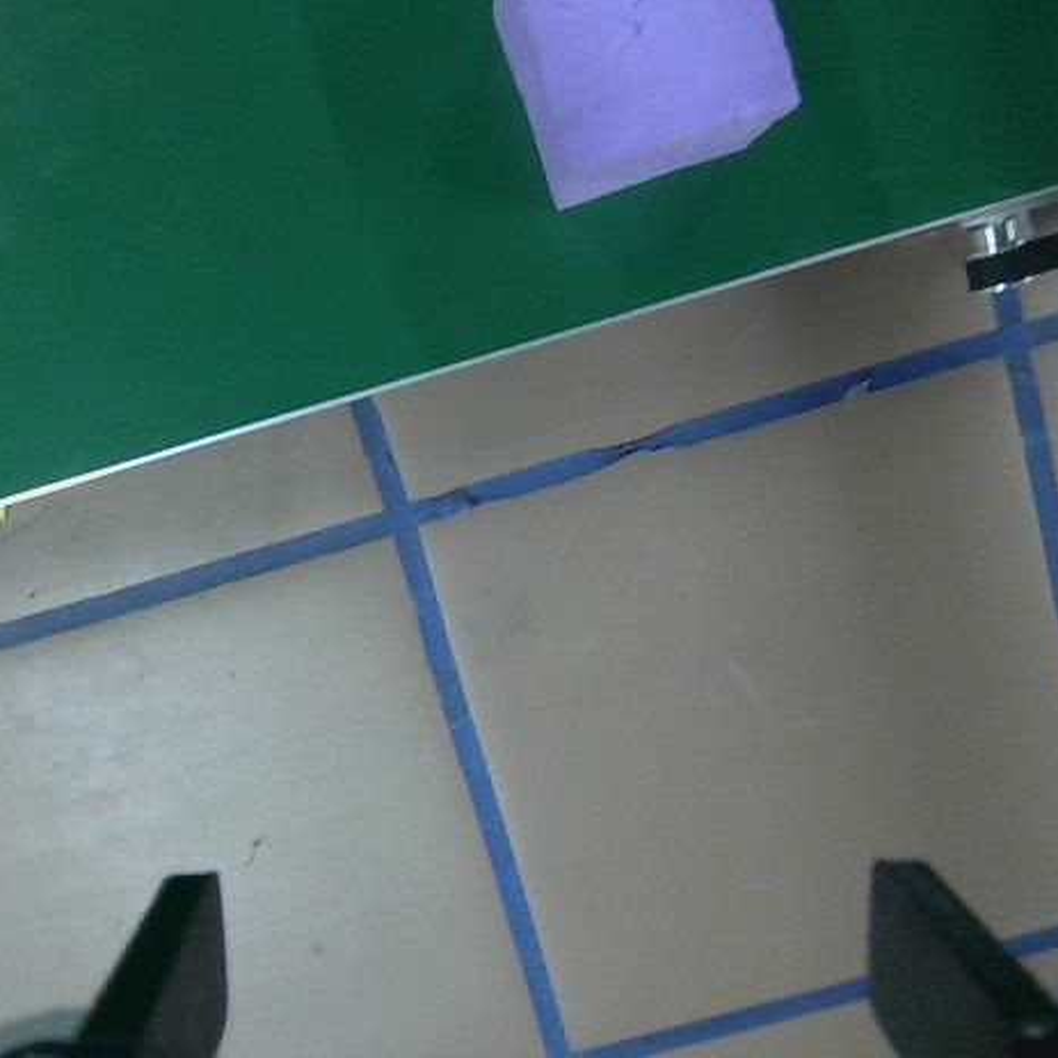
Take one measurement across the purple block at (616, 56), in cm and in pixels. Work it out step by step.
True span: about 7.2 cm
Opposite edges: (519, 89), (772, 5)
Span in pixels = sqrt((772 - 519)^2 + (89 - 5)^2) = 267 px
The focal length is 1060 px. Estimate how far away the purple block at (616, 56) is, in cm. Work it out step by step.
Depth = focal length * true span / span in pixels = 1060 * 7.2 / 267 = 28.6 cm
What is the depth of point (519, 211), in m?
0.32
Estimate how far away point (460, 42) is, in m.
0.32
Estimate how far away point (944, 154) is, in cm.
32.0
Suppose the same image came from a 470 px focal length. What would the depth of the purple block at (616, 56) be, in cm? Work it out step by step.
Depth = focal length * true span / span in pixels = 470 * 7.2 / 267 = 12.7 cm
